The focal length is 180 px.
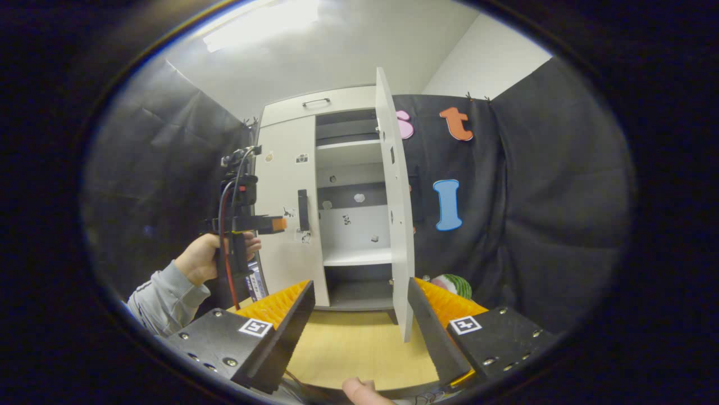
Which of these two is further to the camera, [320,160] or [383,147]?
[320,160]

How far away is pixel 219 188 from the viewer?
2.544 ft

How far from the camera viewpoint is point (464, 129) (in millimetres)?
882

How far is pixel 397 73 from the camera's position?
164.9 cm

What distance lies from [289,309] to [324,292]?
562 mm

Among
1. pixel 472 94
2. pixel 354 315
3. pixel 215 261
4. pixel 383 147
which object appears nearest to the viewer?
pixel 215 261

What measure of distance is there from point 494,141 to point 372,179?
0.839 m

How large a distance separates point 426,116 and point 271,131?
87.7 cm

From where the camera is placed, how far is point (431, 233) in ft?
3.100

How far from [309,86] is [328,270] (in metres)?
2.278

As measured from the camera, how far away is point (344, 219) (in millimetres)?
911

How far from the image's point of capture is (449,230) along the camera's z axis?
93.0 cm

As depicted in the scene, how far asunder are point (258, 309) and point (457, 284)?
82.2 centimetres

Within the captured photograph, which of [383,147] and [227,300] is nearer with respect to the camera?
[383,147]

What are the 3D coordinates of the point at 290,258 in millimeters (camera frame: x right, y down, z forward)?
(-251, 207, 579)

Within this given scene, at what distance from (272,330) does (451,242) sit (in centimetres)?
105.0

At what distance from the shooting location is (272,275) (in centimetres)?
58.2

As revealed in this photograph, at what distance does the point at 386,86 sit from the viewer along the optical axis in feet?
1.131

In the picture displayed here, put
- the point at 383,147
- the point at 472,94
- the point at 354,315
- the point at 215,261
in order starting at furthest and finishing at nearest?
the point at 472,94 > the point at 354,315 > the point at 383,147 > the point at 215,261

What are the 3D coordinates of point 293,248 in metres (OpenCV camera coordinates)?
(-0.234, 0.163, 0.579)

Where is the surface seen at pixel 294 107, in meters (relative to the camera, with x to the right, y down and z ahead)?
(-0.280, -0.473, 0.609)

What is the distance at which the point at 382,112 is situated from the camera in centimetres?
44.3
